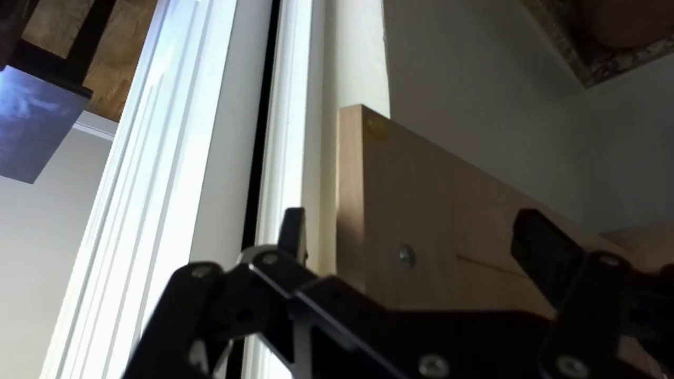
(1) How much extra depth does point (87, 140) have over point (441, 162)? Report lengths in inches. Answer in JSON.
Solution: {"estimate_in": 85.5}
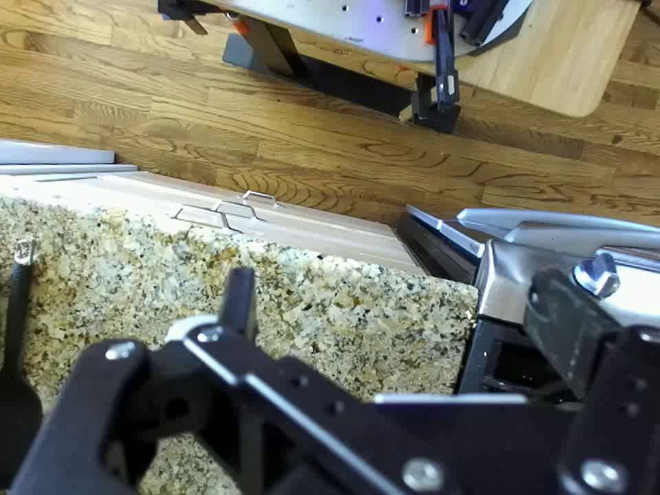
(2) How much extra depth does point (118, 126) have over point (27, 227)? Report lengths in inches. Answer in JSON.
Solution: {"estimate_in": 34.8}
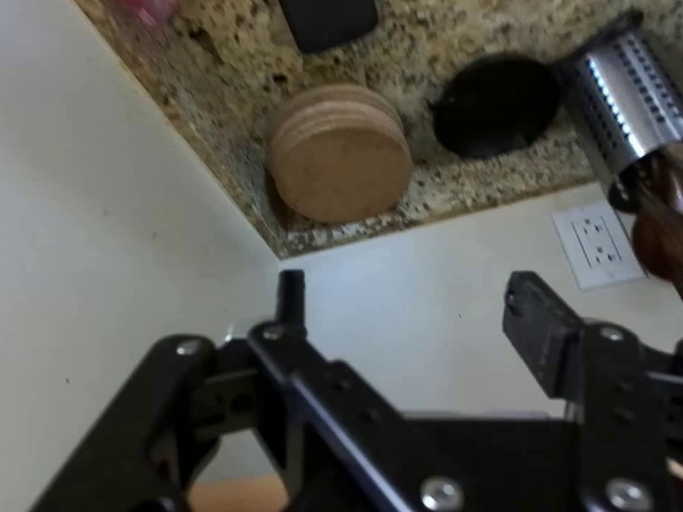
(3) How much extra depth does point (171, 129) have over point (115, 488)? Report lengths in inches. Answer in JSON.
Solution: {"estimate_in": 19.0}
